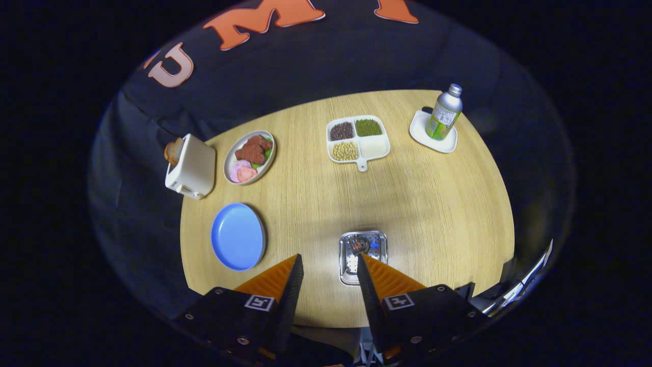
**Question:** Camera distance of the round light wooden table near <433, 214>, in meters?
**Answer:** 0.304

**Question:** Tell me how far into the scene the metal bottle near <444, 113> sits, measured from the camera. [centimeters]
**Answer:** 24.7

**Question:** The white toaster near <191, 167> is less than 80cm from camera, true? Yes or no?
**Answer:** yes

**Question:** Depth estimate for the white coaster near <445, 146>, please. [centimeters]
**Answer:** 34.5

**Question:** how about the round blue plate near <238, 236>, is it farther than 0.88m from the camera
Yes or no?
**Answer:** no

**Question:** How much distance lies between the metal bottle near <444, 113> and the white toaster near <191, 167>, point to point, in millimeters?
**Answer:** 694

